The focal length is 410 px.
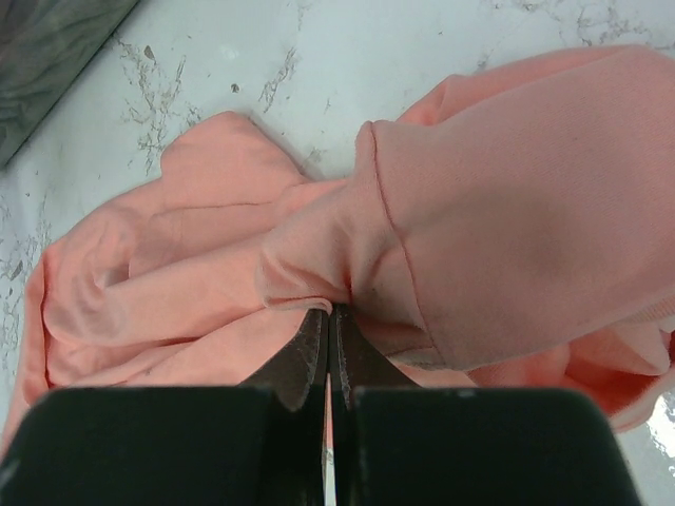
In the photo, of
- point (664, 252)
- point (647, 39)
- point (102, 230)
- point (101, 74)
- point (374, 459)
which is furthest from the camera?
point (101, 74)

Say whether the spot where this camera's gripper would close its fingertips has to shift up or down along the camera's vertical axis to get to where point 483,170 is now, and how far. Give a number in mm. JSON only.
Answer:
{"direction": "up", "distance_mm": 46}

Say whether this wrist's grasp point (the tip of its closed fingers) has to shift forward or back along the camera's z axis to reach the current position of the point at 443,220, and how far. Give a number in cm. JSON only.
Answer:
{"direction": "back", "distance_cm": 2.3}

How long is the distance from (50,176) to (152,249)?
0.183m

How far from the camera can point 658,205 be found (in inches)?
4.53

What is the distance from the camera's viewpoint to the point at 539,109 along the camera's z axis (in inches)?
4.97

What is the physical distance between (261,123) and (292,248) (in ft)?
0.455

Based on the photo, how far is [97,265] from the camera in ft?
1.000

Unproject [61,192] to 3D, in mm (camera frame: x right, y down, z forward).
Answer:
(-233, -52, 347)

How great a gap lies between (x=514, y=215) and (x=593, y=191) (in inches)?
0.90

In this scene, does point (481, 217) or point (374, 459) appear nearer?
point (374, 459)

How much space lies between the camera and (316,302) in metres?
0.139

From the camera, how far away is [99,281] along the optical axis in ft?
0.987

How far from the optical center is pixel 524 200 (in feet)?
0.403

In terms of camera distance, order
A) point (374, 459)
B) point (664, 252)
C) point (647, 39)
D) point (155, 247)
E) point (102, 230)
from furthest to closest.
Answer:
point (102, 230) → point (155, 247) → point (647, 39) → point (664, 252) → point (374, 459)

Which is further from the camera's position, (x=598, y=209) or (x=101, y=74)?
(x=101, y=74)

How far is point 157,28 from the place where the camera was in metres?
0.296

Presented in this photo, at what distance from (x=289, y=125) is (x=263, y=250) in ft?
0.385

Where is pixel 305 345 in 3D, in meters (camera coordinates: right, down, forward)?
(-0.007, 0.022, 0.101)

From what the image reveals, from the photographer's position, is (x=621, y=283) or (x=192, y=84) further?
(x=192, y=84)

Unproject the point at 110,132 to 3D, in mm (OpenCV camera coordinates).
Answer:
(-175, -95, 318)

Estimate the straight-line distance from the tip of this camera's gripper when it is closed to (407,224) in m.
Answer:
0.044

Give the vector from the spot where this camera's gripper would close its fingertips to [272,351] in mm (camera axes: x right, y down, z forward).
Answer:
(-30, 28, 59)

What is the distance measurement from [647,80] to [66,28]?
34.8 cm

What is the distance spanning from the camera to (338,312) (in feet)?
0.427

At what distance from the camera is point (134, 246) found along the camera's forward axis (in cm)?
28.6
